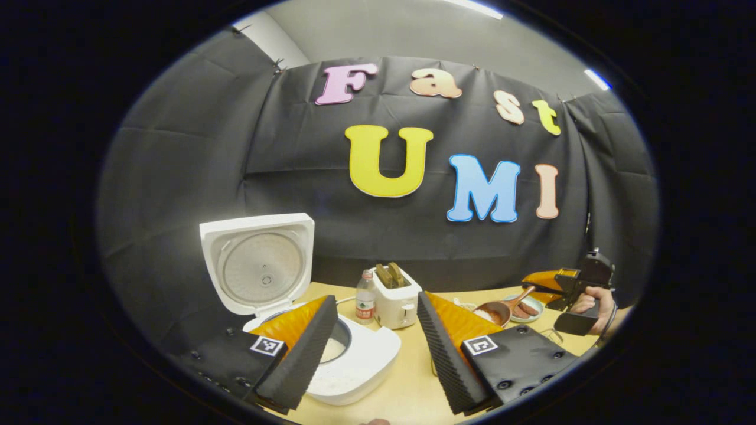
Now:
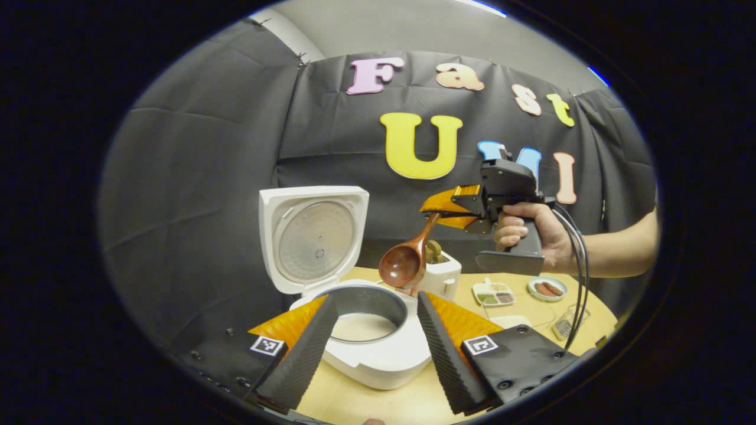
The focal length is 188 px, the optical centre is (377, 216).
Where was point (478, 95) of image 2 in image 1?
[454, 104]
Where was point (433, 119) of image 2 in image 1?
[401, 131]
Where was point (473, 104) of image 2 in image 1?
[448, 113]
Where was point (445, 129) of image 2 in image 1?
[413, 142]
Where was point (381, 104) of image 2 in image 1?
[349, 115]
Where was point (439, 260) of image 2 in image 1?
[399, 284]
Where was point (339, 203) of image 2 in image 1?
[280, 234]
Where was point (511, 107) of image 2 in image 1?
[489, 116]
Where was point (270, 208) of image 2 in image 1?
[207, 242]
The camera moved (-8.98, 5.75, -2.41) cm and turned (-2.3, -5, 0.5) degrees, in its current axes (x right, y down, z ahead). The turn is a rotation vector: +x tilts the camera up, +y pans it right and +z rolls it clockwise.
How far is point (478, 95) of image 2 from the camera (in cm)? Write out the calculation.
Match in image 1: (454, 104)
Lens distortion: too large to triangulate
Estimated depth ≈ 65.7 cm
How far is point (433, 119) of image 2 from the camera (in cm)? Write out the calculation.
Match in image 1: (401, 131)
Lens distortion: too large to triangulate
Estimated depth ≈ 72.0 cm
